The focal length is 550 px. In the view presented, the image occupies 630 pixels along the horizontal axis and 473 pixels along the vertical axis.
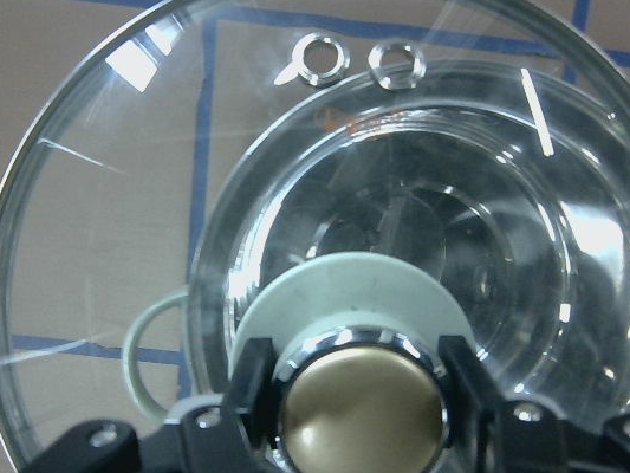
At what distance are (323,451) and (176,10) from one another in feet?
0.480

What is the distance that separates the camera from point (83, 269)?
15.03 inches

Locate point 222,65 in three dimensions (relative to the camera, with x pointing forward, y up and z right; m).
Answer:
(0.366, 0.113, -0.061)

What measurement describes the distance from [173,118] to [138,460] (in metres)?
0.293

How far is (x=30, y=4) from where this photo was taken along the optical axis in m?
0.356

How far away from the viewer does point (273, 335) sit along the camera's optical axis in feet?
0.498

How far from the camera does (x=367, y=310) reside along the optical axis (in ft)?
0.491

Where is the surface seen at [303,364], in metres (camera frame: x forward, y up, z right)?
(0.132, -0.031, -0.003)

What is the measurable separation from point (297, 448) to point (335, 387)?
0.017m

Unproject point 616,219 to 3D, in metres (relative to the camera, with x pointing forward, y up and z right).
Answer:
(0.203, 0.006, 0.111)

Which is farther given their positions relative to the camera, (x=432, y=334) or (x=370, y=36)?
(x=370, y=36)

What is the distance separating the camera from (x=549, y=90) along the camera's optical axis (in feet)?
0.630

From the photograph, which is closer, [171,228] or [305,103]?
[305,103]

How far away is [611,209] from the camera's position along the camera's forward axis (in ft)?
0.665

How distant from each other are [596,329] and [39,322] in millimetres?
346

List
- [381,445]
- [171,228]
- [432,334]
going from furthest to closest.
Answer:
[171,228], [432,334], [381,445]

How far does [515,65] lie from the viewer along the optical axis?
0.630ft

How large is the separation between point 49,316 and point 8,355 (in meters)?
0.209

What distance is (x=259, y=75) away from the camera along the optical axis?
382mm

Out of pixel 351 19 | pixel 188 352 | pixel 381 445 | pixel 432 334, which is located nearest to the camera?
pixel 381 445

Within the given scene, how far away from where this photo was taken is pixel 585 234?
0.691ft

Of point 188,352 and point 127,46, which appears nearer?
point 127,46

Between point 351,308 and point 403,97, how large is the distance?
0.288 feet
